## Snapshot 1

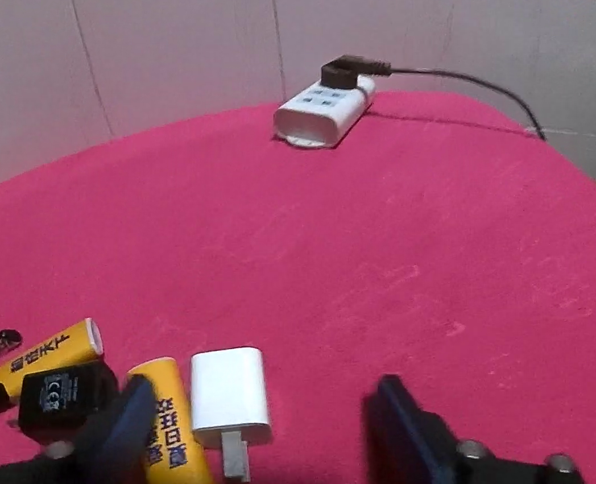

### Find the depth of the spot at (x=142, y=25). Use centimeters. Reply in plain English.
Close to 27.4 centimeters.

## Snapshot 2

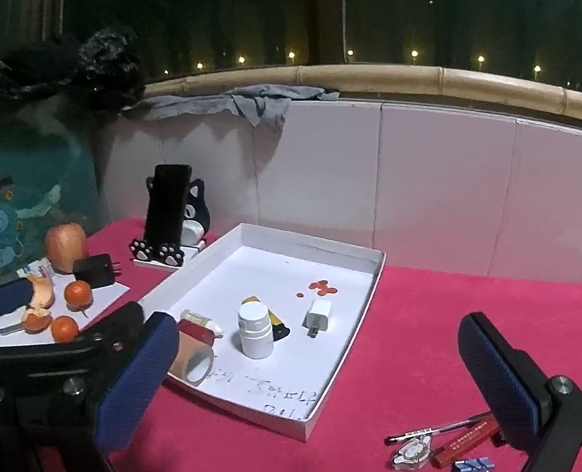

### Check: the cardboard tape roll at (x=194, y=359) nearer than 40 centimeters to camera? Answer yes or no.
yes

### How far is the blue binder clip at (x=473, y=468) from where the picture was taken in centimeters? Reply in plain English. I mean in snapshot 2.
20.1 centimeters from the camera.

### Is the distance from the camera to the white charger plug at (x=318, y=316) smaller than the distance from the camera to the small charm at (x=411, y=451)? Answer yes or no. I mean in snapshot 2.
no

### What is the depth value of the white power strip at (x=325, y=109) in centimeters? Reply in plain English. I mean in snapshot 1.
Roughly 26.0 centimeters.

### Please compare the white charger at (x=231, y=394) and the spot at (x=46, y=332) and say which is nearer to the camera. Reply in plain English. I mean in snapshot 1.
the white charger at (x=231, y=394)

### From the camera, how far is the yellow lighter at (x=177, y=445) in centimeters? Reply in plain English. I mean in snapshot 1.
9.7 centimeters.

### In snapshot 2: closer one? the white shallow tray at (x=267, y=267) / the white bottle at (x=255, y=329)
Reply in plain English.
The white bottle.

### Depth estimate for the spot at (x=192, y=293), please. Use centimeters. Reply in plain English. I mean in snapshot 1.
Close to 16.4 centimeters.

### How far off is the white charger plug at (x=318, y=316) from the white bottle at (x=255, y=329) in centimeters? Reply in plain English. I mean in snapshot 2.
Approximately 8.4 centimeters.

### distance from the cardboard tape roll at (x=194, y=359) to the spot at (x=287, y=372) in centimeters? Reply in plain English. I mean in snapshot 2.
Approximately 10.0 centimeters.

